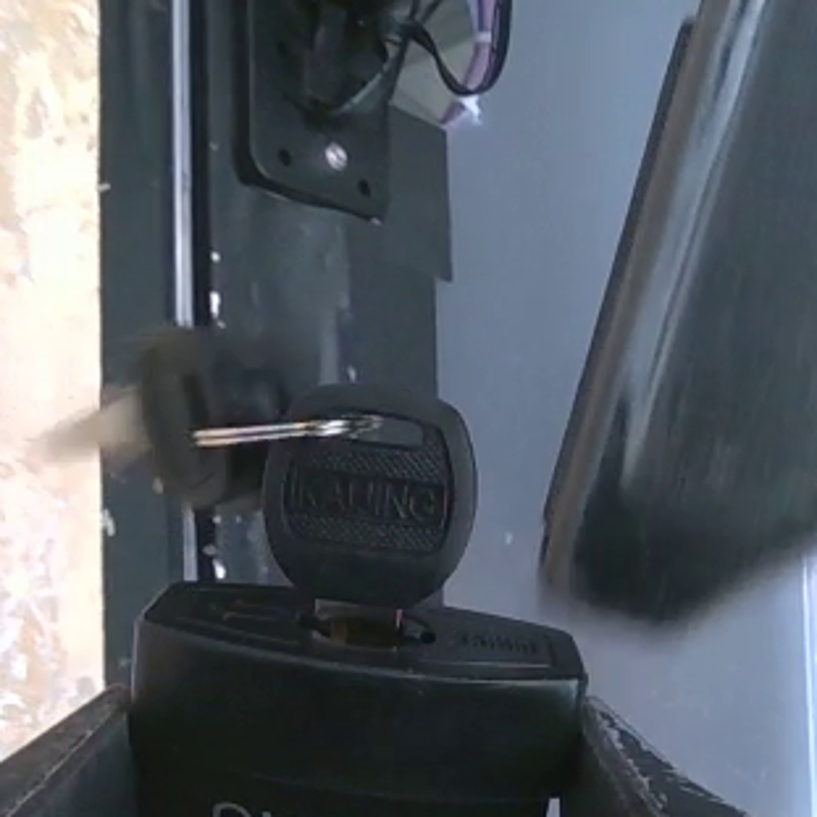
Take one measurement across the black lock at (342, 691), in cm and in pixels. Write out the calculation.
Actual size: about 5.4 cm
Edges: (135, 668), (576, 717)
Apparent size = sqrt((576 - 135)^2 + (717 - 668)^2) = 444 px
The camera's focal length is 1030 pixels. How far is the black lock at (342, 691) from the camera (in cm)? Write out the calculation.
Distance = focal length * actual size / apparent size = 1030 * 5.4 / 444 = 12.5 cm
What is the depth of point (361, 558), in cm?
12.8
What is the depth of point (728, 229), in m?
0.08
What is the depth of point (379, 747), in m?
0.12
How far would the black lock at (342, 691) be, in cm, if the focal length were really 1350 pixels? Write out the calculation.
Distance = focal length * actual size / apparent size = 1350 * 5.4 / 444 = 16.4 cm
